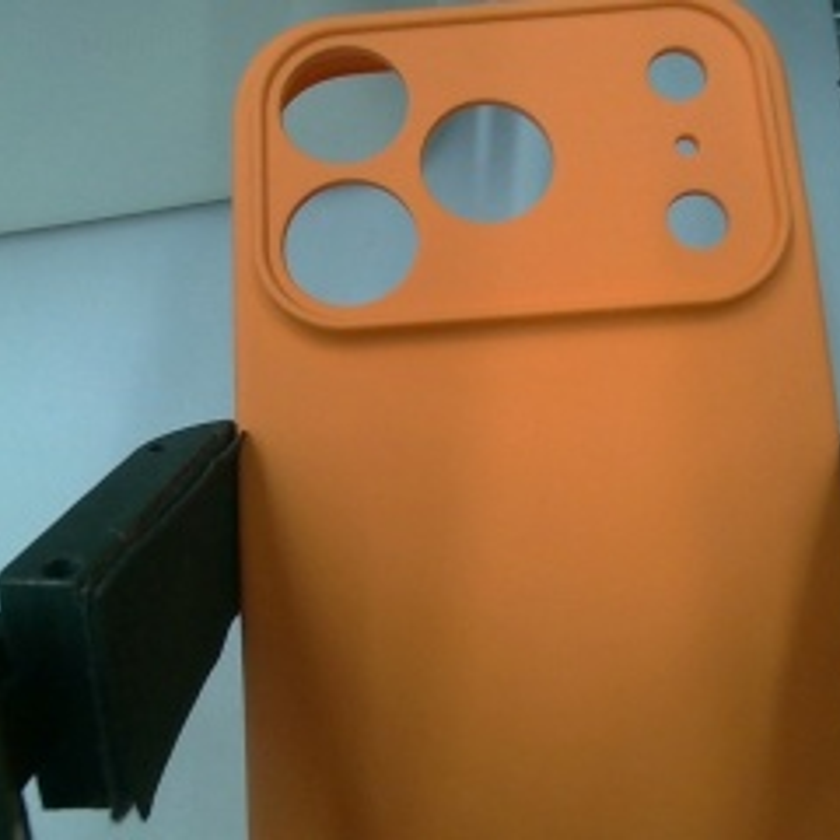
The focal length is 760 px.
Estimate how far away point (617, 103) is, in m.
0.091
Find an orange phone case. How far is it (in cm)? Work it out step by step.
Location: (554, 638)
Opposite edges: (245, 433), (833, 416)
Apparent size = sqrt((833 - 245)**2 + (433 - 416)**2) = 588 px
Actual size ~ 6.7 cm
Distance = focal length * actual size / apparent size = 760 * 6.7 / 588 = 8.7 cm
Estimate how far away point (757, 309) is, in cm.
8.7
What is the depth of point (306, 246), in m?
0.243
